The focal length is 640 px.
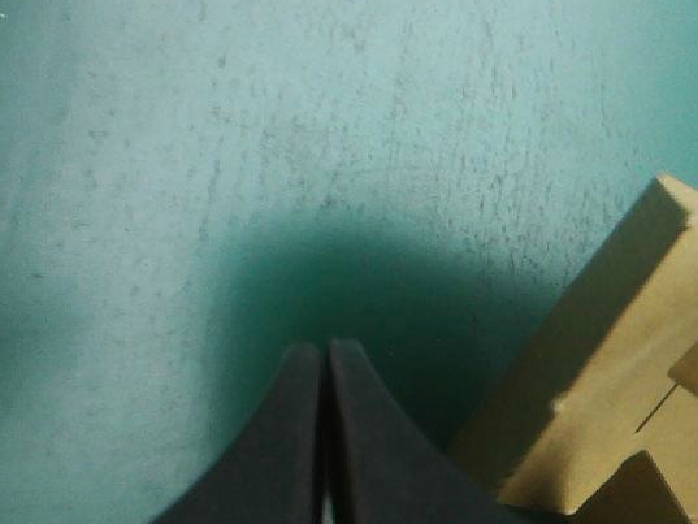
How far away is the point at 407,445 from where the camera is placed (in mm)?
83

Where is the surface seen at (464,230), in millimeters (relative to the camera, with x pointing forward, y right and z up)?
(340, 61, 17)

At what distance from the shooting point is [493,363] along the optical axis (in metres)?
0.351

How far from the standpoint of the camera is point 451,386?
33.4 centimetres

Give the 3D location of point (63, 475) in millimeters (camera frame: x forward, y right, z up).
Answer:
(231, -102, -76)

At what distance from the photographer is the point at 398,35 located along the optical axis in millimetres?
316

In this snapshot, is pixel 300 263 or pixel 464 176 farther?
pixel 464 176

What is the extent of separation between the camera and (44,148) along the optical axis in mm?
226

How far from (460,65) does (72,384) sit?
243mm

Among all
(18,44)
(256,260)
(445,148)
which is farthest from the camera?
(445,148)

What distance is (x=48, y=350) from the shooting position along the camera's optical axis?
8.96 inches

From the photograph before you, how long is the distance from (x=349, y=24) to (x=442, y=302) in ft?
0.476

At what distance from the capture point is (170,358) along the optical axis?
252 mm

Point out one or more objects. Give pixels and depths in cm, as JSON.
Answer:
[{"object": "teal-green cover", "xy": [168, 137], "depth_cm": 25.1}]

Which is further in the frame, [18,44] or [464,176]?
[464,176]

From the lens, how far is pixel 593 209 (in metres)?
0.399

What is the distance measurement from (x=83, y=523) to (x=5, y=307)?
0.083 metres

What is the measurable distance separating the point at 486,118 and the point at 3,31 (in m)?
0.236
